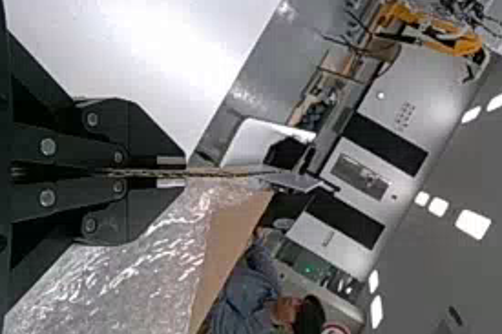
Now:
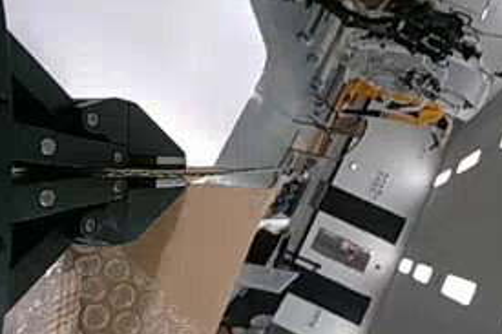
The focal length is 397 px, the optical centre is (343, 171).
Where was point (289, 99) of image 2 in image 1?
[321, 16]
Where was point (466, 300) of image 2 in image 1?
[479, 235]
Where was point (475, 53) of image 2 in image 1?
out of view
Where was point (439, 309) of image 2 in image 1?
[450, 241]
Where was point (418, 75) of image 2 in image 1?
out of view
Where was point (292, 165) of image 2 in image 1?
[320, 85]
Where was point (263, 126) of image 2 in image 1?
[294, 41]
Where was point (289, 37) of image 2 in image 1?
out of view
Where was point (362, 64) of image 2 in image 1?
out of view
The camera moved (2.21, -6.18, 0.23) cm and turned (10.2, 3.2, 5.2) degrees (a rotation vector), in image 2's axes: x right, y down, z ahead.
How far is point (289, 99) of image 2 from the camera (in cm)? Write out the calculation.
Same point in image 1: (321, 16)
Lens distortion: small
With the camera's turn undone = (321, 16) rotated by (-10.2, -3.2, -5.2) degrees = (290, 96)
Disparity in y = 96 - 99 = -3 px, too small to triangulate
Depth: about 377.1 cm
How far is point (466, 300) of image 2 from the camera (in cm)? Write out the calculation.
Same point in image 1: (479, 235)
Lens distortion: small
With the camera's turn undone = (479, 235) rotated by (-10.2, -3.2, -5.2) degrees = (468, 296)
Disparity in y = 296 - 300 = -4 px, too small to triangulate
Depth: about 485.6 cm
